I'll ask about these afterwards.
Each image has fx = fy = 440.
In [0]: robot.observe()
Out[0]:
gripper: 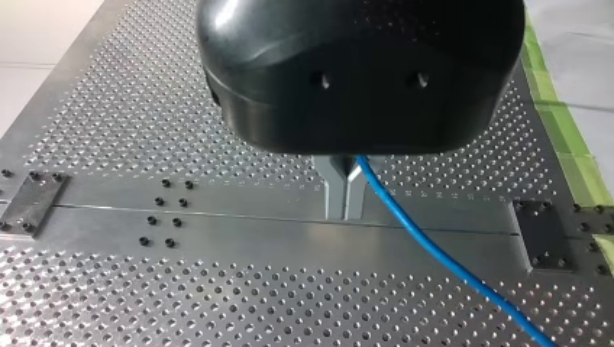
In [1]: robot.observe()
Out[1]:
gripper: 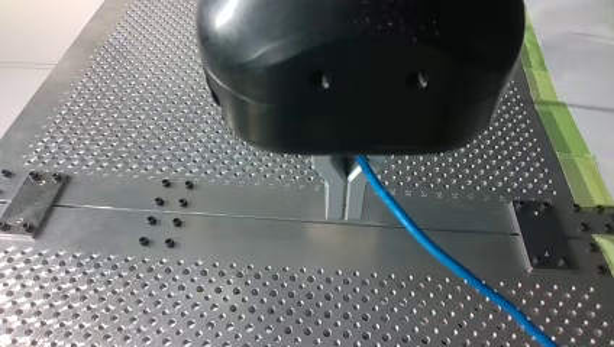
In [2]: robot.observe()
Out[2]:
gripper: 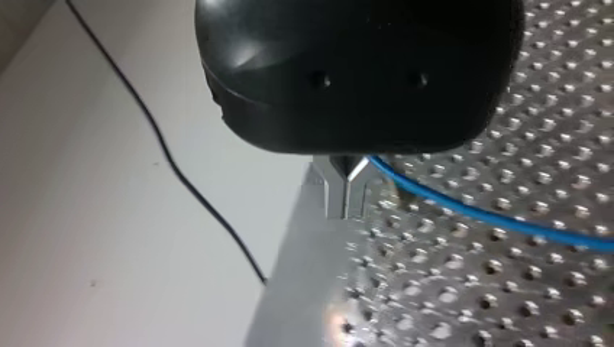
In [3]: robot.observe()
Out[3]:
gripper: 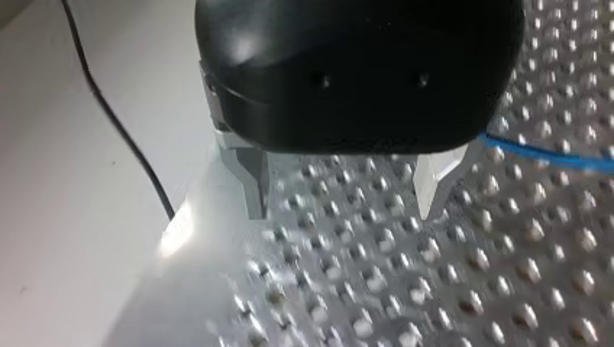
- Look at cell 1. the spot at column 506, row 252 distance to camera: 52 centimetres
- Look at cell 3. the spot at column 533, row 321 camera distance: 17 centimetres
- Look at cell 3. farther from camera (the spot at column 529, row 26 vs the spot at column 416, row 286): the spot at column 529, row 26
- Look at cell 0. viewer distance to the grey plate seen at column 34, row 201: 55 centimetres
